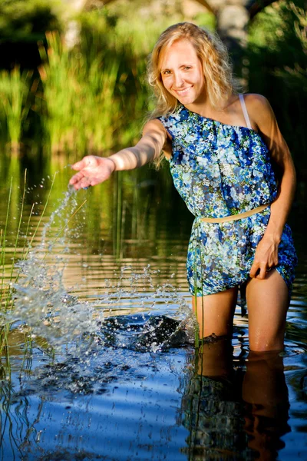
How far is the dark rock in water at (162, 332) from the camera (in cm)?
610.4
